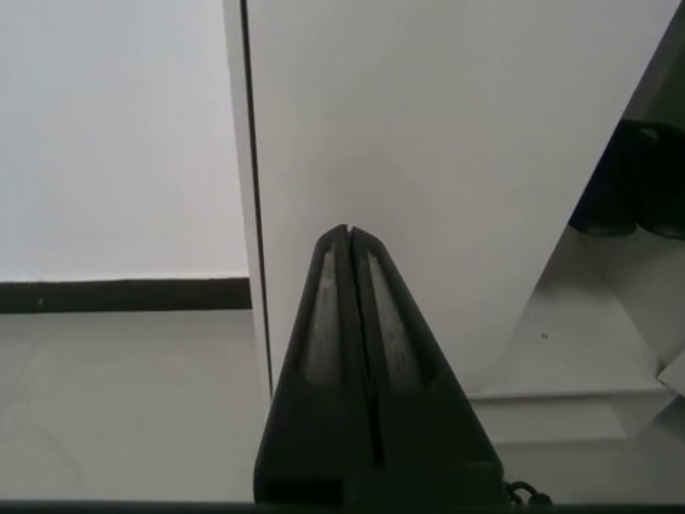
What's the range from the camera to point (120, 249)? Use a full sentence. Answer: The distance between the camera and point (120, 249) comes out to 63.7 cm.
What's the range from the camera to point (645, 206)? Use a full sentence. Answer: The distance between the camera and point (645, 206) comes out to 43.3 cm.
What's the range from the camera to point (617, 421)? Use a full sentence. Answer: The distance between the camera and point (617, 421) comes out to 62.4 cm.
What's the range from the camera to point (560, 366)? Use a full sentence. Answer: The distance between the camera and point (560, 366) comes out to 54.9 cm.
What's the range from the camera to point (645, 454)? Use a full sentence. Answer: The distance between the camera and point (645, 454) comes out to 62.1 cm.
